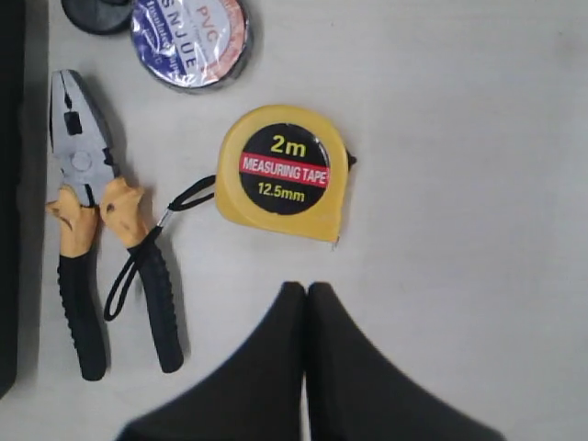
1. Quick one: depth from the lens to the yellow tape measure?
Depth: 7.8 in.
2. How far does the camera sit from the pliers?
Approximately 8.3 in.
